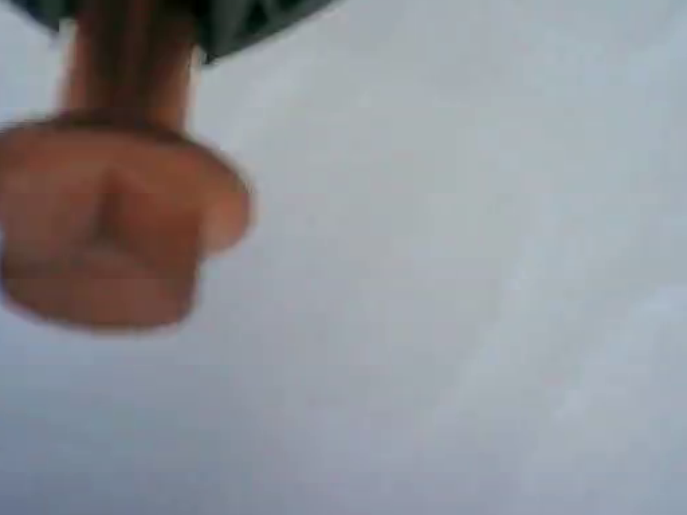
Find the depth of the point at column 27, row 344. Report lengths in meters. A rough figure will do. 0.23
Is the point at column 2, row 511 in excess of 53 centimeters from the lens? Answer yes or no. no
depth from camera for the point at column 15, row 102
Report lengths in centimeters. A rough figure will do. 22
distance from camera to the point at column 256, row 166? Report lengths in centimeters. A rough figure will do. 23
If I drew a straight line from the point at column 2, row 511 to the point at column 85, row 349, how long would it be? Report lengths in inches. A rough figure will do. 3
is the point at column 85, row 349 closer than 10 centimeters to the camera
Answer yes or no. no
